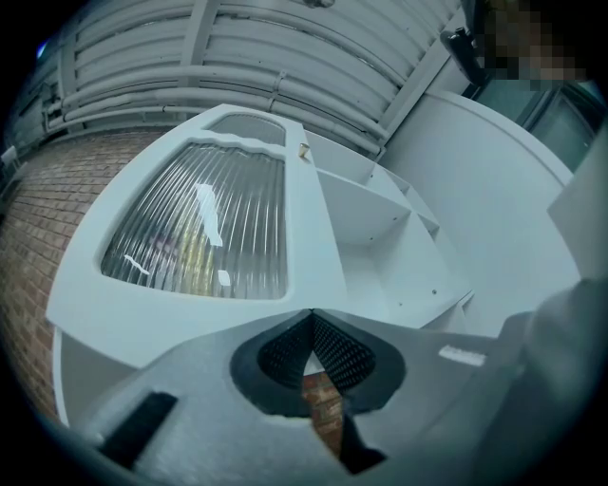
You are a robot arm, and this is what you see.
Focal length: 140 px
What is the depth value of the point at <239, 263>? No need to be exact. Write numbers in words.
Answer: Thirteen centimetres
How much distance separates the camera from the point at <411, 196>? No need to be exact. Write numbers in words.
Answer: Sixty-nine centimetres
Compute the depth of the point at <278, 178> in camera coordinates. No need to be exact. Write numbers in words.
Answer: Twenty centimetres
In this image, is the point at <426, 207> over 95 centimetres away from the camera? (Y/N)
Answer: N
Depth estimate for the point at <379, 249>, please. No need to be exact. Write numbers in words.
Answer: Fifty-four centimetres
